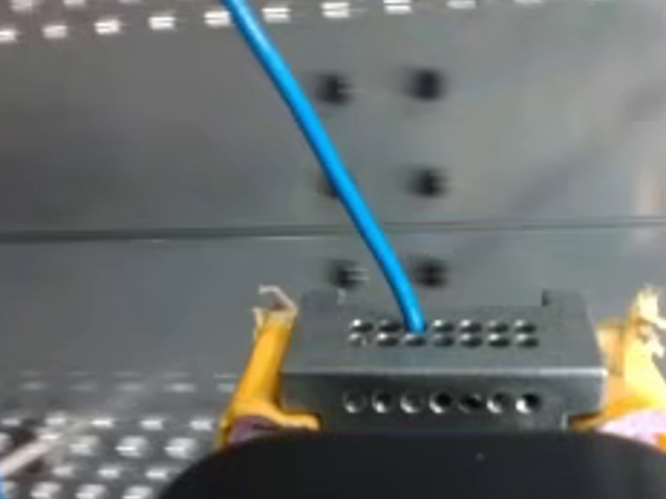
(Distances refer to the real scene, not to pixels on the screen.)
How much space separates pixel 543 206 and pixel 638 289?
1.58 inches

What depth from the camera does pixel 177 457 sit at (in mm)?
330

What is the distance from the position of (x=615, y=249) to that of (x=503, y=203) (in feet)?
0.126

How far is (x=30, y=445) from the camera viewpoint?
1.111 feet

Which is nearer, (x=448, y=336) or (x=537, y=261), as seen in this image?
(x=448, y=336)

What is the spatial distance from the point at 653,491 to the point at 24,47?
289 millimetres

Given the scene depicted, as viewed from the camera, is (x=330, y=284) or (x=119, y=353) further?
(x=119, y=353)

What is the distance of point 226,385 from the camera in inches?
12.48

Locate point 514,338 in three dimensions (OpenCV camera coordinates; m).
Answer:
(0.025, 0.012, 0.117)

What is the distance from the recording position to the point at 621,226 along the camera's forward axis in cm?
26.1

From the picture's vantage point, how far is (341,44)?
27.9 centimetres

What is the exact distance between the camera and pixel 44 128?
1.048 ft

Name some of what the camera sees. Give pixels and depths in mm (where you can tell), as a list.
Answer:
- blue cable (307,125)
- dark grey connector (442,359): 113 mm

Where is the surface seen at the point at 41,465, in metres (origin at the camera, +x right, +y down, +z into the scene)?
(-0.112, 0.084, 0.350)

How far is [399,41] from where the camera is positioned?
0.895ft

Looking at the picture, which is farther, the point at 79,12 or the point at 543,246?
the point at 79,12

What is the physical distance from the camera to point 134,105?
30.7cm

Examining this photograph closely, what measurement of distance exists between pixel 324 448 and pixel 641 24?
0.206 metres
